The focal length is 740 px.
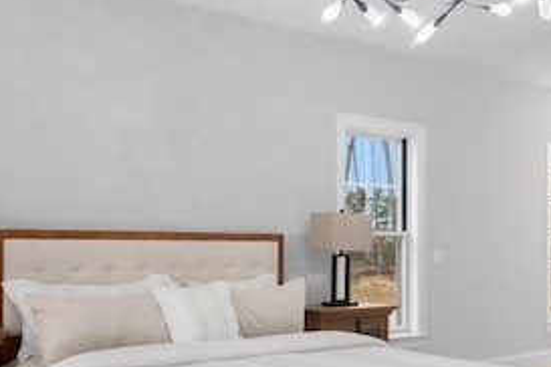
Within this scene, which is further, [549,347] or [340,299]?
[549,347]

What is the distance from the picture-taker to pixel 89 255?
4.25 meters

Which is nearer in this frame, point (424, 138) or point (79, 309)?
point (79, 309)

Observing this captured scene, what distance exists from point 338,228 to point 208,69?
1391 millimetres

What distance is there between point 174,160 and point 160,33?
0.81m

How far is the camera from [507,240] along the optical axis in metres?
6.83

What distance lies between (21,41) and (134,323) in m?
1.76

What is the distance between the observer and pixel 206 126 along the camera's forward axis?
4980 millimetres

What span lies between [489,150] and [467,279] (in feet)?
3.86

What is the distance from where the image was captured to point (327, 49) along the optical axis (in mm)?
5689

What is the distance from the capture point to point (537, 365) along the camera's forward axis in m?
6.93

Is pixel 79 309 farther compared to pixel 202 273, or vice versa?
pixel 202 273

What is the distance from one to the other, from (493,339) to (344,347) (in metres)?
3.17

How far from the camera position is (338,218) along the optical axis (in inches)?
203

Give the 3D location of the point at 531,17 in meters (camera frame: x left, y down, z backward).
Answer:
(-1.74, -1.12, -5.27)

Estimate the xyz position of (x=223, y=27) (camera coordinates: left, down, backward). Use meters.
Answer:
(0.36, -1.05, -5.10)

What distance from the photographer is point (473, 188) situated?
6588mm

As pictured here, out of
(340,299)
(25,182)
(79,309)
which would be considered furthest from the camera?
(340,299)

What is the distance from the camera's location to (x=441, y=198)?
633cm

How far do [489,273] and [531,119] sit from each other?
5.12 ft

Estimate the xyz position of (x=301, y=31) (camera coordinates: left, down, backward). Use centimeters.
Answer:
(-18, -110, -551)

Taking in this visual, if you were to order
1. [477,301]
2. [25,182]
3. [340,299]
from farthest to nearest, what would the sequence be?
[477,301], [340,299], [25,182]

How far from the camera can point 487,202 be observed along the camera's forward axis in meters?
6.68
